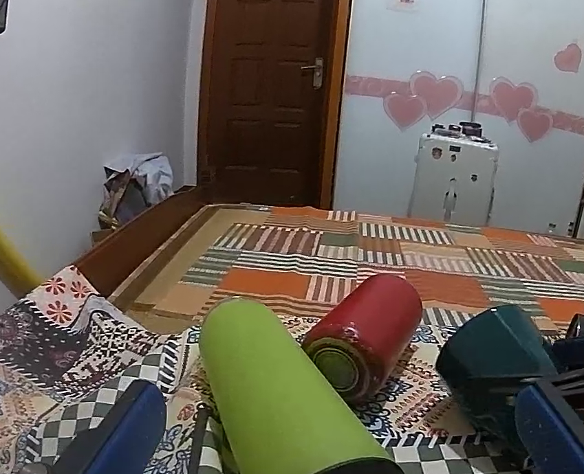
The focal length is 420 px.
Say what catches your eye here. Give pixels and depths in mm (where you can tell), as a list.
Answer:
- lime-green cylindrical bottle [294, 439]: 153 mm
- teal cup [493, 371]

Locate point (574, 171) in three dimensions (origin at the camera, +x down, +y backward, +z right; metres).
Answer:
(-0.411, -2.034, 1.618)

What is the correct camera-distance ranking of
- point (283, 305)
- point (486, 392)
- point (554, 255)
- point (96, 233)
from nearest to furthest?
point (486, 392) < point (283, 305) < point (554, 255) < point (96, 233)

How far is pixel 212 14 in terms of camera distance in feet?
8.348

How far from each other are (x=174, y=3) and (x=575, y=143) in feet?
8.208

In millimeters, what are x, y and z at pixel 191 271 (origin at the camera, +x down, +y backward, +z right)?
(74, -911, -222)

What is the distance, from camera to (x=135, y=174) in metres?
1.781

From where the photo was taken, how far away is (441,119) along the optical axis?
81.55 inches

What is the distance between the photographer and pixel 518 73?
1926 mm

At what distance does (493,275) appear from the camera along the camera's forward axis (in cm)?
95.3

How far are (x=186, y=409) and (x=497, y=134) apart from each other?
2250mm

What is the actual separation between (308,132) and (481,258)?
1.875 metres

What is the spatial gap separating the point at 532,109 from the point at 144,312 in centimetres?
216.8

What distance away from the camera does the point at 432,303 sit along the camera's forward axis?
799mm

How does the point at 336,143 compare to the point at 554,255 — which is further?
the point at 336,143

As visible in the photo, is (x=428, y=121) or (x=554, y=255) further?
(x=428, y=121)

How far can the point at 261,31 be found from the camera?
2.558 meters

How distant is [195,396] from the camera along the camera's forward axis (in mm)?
248
